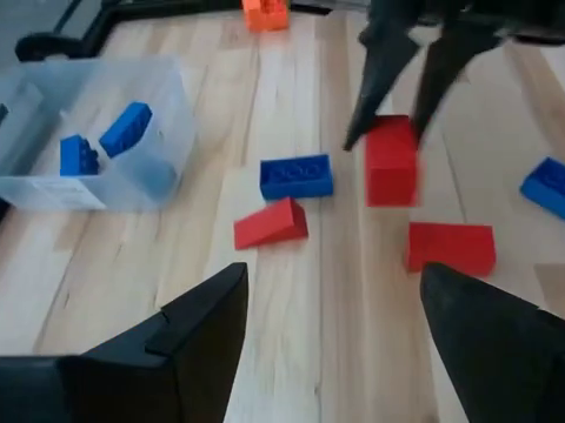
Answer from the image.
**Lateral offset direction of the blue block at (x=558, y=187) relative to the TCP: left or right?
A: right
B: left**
A

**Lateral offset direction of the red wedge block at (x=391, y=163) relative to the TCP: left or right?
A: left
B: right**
B

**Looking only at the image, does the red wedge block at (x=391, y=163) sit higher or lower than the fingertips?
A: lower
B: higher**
B

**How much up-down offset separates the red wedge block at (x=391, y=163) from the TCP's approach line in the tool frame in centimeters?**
0.9 cm up

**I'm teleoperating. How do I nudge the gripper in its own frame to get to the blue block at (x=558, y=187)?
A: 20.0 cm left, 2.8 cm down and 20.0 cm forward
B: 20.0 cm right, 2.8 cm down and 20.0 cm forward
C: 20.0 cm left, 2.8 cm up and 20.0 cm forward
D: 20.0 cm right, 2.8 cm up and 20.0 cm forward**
B

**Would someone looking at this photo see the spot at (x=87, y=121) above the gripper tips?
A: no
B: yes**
B

